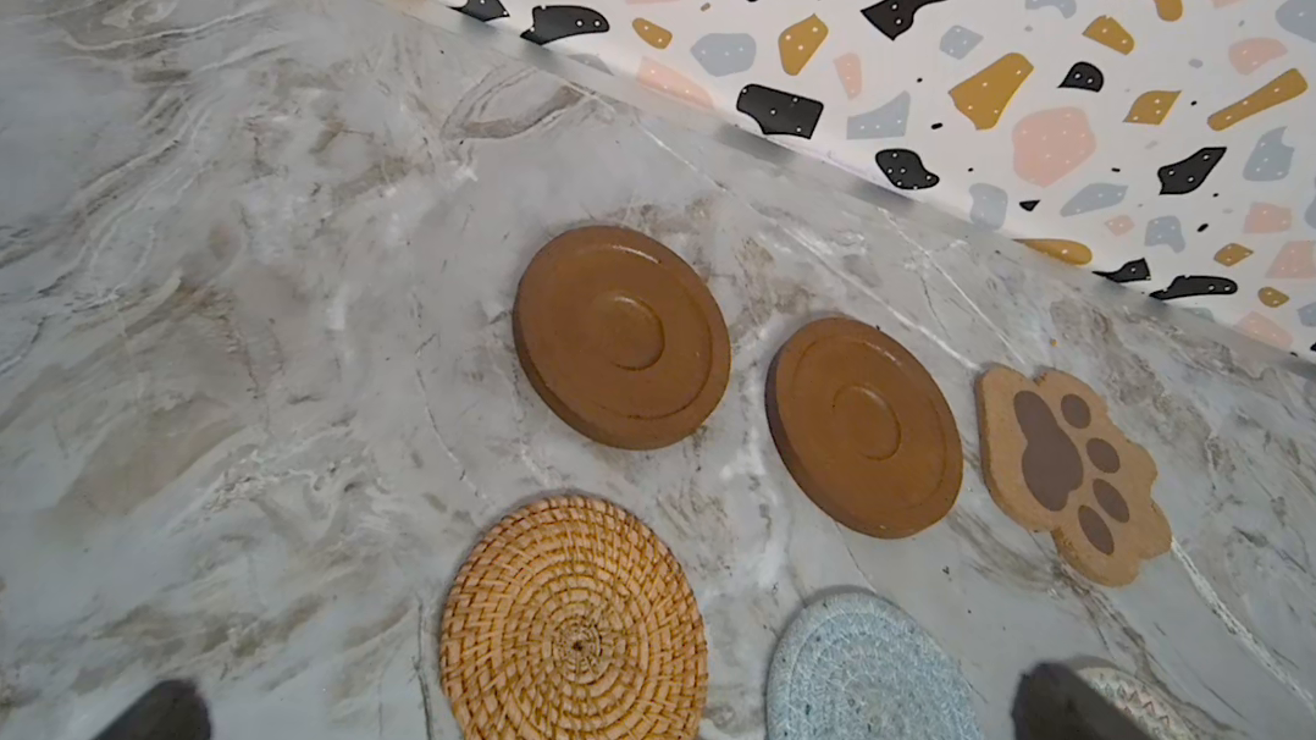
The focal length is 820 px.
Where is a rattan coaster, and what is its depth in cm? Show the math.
Position in the image: (575, 650)
Opposite edges: (456, 717), (693, 599)
Size in the image = √((693 − 456)² + (717 − 599)²) = 265 px
Actual size ≈ 10.3 cm
Distance = focal length × actual size / size in the image = 820 × 10.3 / 265 = 31.9 cm
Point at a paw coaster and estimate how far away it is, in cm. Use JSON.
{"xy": [1072, 476], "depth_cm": 45.5}
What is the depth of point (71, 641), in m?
0.266
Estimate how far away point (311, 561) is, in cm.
30.2
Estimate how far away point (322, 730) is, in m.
0.277
